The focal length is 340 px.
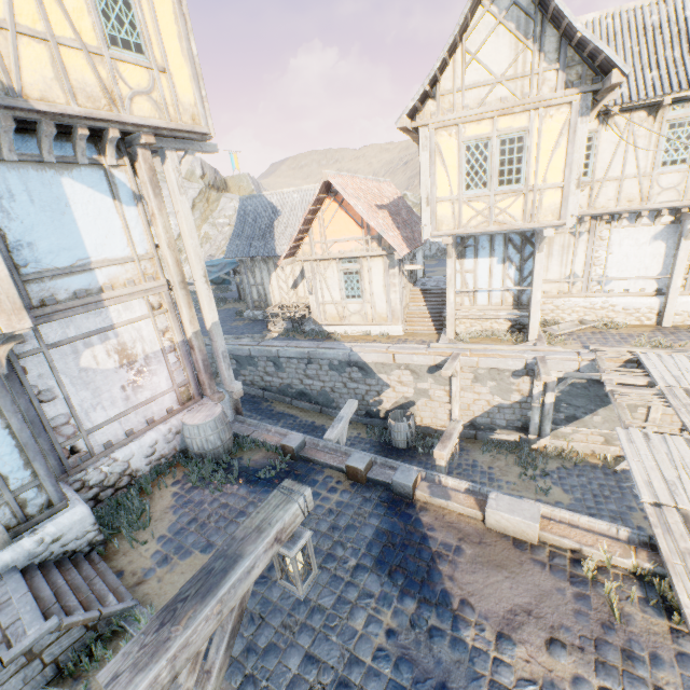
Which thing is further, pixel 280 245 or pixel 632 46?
pixel 280 245

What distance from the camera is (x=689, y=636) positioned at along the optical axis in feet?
13.2

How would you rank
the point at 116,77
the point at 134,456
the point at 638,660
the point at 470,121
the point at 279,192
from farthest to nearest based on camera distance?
the point at 279,192, the point at 470,121, the point at 134,456, the point at 116,77, the point at 638,660

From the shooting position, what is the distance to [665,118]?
10094 millimetres

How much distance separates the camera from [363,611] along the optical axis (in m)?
4.66

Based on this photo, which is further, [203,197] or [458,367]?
[203,197]

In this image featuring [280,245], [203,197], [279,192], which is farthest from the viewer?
[203,197]

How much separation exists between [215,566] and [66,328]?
6112mm

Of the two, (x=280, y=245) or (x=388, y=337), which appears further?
(x=280, y=245)

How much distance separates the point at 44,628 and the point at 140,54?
905 centimetres

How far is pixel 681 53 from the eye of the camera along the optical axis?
9898 millimetres

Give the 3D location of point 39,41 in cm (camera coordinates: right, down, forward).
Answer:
(-458, -455, 517)

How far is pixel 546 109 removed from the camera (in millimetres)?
8641

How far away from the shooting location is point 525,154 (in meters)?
9.12

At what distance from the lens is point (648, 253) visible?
11.9 metres

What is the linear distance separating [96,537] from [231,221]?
117ft

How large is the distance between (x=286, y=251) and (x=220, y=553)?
12.4m

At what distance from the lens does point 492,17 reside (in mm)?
8336

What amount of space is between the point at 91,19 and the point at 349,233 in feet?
29.2

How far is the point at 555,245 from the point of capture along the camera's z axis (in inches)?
503

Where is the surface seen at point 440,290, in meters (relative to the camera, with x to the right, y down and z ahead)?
(4.19, -2.39, 15.16)

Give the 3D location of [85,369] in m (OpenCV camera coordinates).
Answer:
(-4.96, 0.46, 6.61)

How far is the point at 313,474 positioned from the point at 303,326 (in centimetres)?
940
